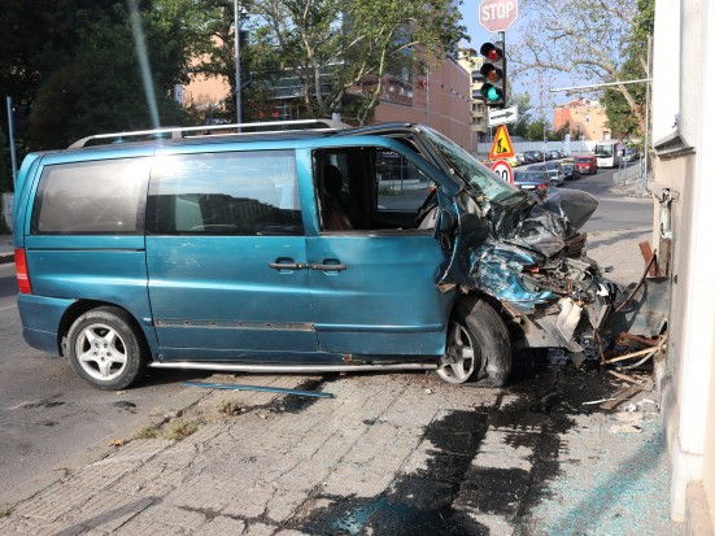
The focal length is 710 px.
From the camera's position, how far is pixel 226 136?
233 inches

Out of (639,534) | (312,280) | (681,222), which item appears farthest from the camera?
(312,280)

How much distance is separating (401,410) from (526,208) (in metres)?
1.92

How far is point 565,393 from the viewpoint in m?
5.50

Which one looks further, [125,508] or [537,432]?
[537,432]

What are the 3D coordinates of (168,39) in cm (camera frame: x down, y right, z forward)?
(-927, -769, 2890)

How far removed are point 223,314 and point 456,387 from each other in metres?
1.94

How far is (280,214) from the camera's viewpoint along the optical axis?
5.51m

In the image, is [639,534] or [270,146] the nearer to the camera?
[639,534]

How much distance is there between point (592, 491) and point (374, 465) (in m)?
1.26

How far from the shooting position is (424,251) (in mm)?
5221

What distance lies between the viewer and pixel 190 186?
18.9ft

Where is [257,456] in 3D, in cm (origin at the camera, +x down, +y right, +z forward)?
(120, -64, 453)

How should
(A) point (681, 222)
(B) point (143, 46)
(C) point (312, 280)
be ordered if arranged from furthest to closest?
(B) point (143, 46) → (C) point (312, 280) → (A) point (681, 222)

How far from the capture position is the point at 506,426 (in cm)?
487

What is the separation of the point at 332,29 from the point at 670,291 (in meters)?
30.9

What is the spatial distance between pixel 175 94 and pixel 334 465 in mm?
24310

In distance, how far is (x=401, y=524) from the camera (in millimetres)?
3628

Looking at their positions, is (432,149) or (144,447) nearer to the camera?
(144,447)

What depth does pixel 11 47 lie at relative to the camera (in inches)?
1174

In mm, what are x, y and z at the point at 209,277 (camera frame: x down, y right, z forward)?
(72, -1176, 5659)

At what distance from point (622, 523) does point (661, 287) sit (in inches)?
90.3

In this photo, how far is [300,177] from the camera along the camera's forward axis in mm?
5493
